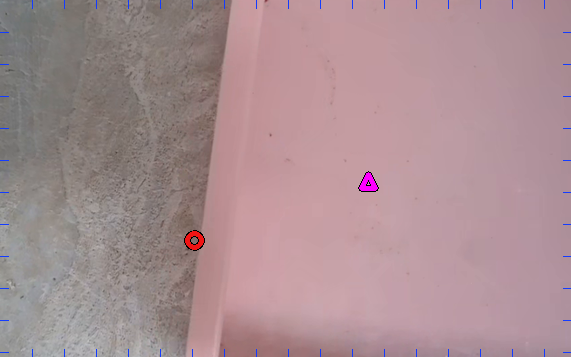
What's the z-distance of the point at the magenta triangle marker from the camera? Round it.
That's 0.26 m.

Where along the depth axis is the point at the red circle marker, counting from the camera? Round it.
About 0.23 m from the camera.

